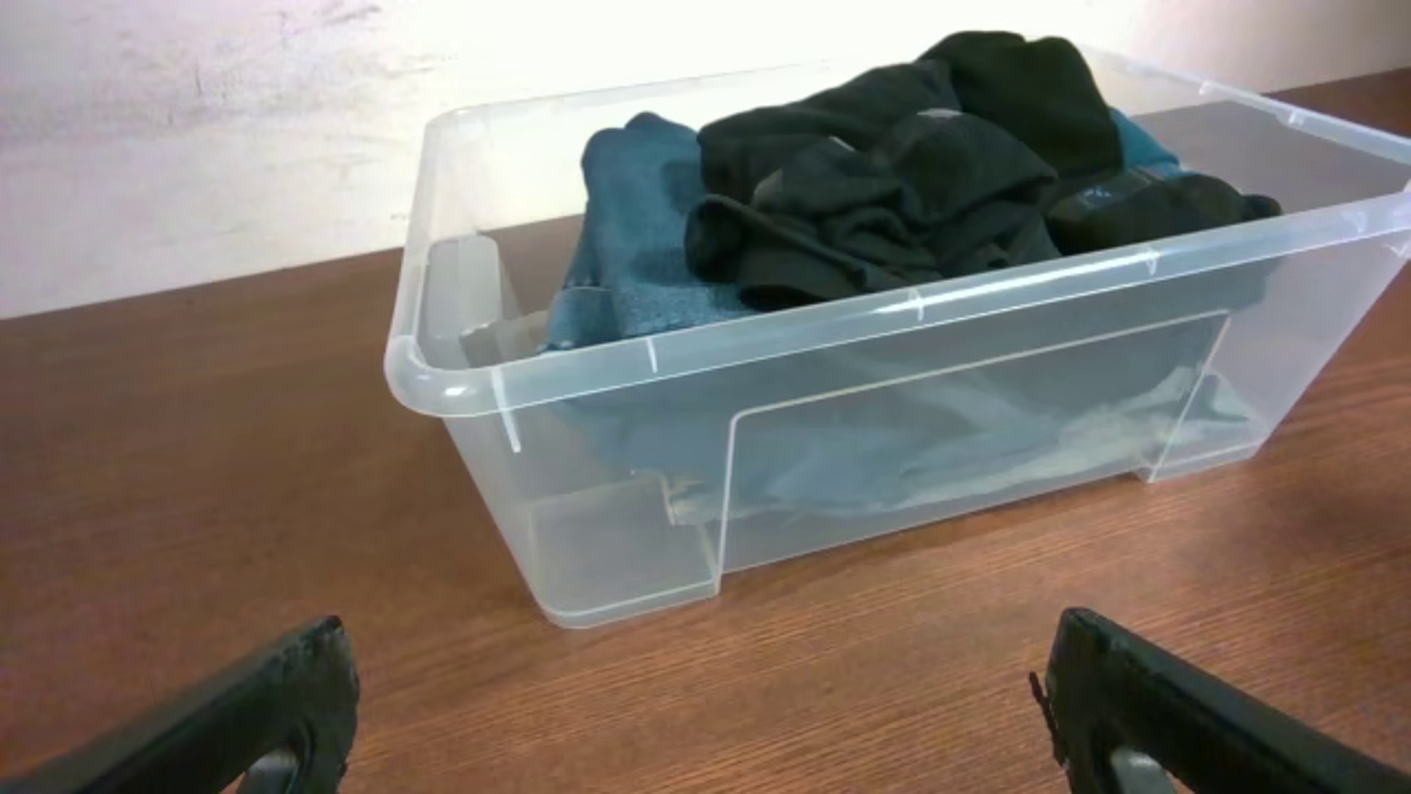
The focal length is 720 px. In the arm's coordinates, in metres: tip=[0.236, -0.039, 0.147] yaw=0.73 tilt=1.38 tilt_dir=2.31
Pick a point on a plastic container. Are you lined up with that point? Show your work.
Plastic container: at (697, 453)
Where the gripper would land if lowered straight down: below the picture
Gap right in the picture: about -0.007 m
Gap up in the picture: about 0.122 m
Picture right, in the arm's axes = (cos(yaw), sin(yaw)) = (cos(0.73), sin(0.73)) = (0.745, 0.667)
Picture up, in the arm's axes = (-sin(yaw), cos(yaw)) = (-0.667, 0.745)
Move = gap right * picture right + gap up * picture up = -0.007 * (0.745, 0.667) + 0.122 * (-0.667, 0.745) = (-0.087, 0.086) m
Target = tip + move = (0.236, -0.039) + (-0.087, 0.086) = (0.149, 0.047) m
Distance to move = sqrt((-0.087)^2 + 0.086^2) = 0.122 m
Lined up (within 0.02 m)? 0.122 >= 0.02, so no
